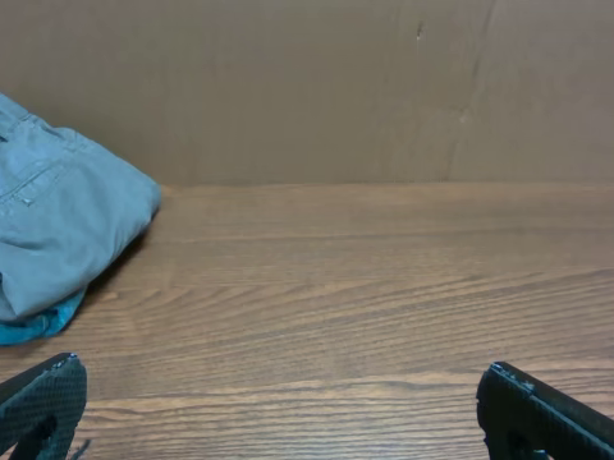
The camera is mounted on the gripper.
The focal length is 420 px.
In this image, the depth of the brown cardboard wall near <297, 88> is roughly 22.0 inches.
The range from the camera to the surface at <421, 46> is 22.3 inches.
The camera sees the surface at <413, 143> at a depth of 25.1 inches.
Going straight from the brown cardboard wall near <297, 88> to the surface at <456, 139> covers 10.4 inches.
